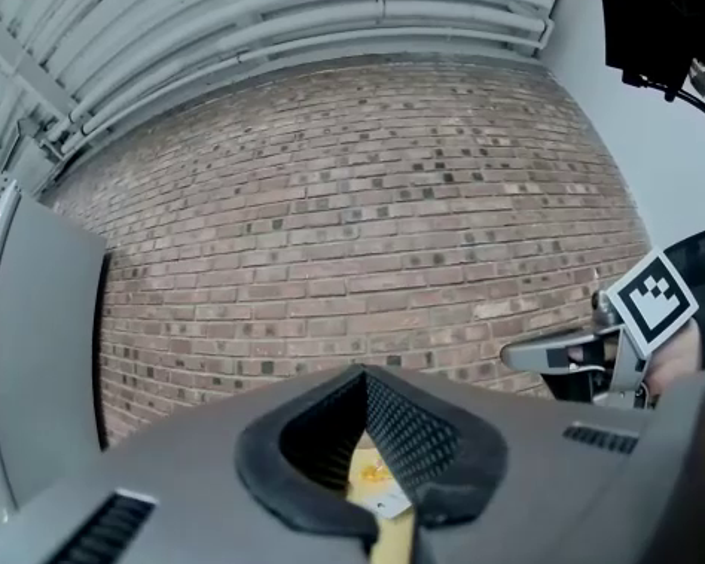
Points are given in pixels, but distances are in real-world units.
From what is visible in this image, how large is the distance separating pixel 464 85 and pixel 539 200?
2.360ft

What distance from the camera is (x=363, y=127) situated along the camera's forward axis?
0.80m

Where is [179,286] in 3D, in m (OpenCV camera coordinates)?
(-0.664, 0.030, 0.748)

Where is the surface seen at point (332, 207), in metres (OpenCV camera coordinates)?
(-0.070, -0.254, 0.737)

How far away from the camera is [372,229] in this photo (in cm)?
70.5

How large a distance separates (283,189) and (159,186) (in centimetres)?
74.3

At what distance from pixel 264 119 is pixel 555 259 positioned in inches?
53.76

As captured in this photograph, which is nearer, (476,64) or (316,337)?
(316,337)

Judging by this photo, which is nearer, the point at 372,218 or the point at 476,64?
the point at 372,218

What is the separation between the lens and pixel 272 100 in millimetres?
908

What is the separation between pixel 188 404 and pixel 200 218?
0.71m

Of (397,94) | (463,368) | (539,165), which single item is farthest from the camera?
(397,94)

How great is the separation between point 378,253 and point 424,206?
0.760 feet

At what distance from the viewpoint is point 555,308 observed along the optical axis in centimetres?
58.3

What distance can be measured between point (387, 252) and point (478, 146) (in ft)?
1.96

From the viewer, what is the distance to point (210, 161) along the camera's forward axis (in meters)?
0.86

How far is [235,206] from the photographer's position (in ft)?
2.58

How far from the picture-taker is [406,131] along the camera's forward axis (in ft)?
2.54

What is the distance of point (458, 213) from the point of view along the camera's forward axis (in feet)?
2.24

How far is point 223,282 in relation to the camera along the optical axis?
72.8 centimetres

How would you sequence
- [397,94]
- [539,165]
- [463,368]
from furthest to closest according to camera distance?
[397,94] > [539,165] > [463,368]

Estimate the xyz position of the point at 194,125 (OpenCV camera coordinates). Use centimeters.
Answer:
(-92.1, -86.7, 95.1)

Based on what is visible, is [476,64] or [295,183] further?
[476,64]
